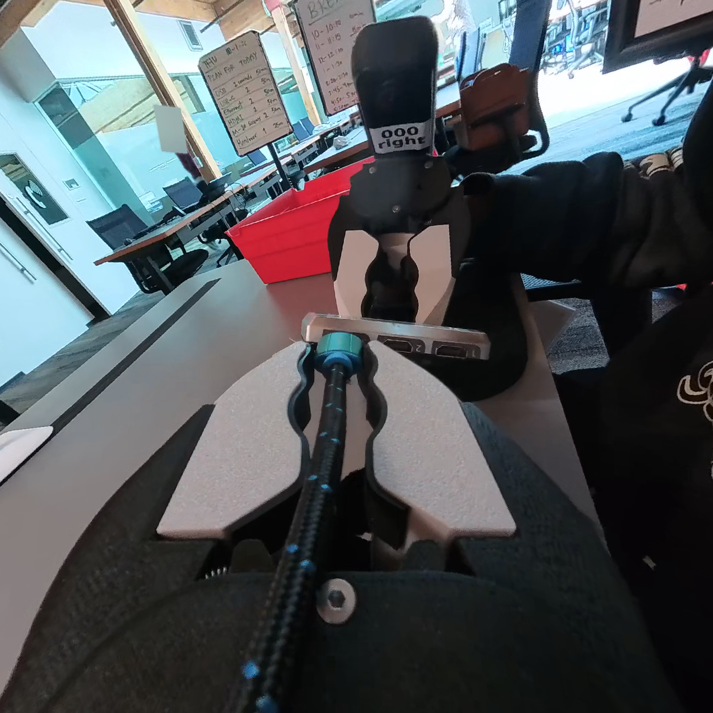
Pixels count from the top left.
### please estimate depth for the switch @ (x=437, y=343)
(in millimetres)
171 millimetres.

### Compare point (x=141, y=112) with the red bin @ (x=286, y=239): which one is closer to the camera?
The red bin @ (x=286, y=239).

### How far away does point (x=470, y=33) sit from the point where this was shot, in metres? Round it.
2.69 metres.

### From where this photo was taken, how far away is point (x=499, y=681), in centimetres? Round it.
4 centimetres.

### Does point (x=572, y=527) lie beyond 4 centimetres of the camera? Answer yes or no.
Yes.

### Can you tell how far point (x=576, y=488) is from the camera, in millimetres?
160 millimetres.

